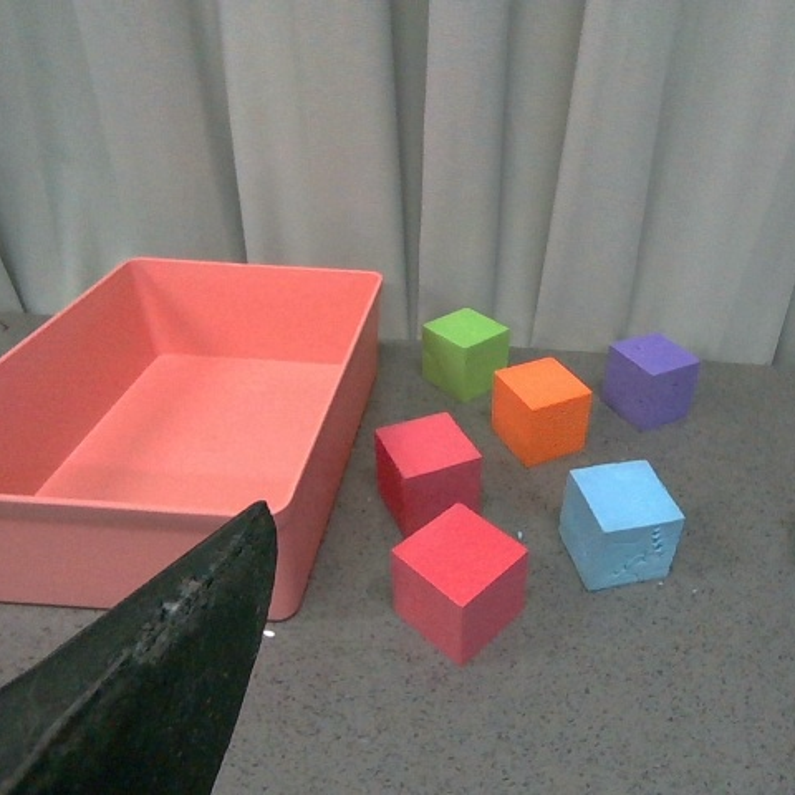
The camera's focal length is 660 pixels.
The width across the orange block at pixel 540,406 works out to 9.1 cm.
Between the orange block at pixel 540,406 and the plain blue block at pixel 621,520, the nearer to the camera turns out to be the plain blue block.
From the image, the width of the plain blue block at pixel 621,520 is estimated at 8.8 cm.
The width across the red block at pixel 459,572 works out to 8.0 cm.
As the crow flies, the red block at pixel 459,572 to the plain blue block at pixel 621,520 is 11.2 cm.
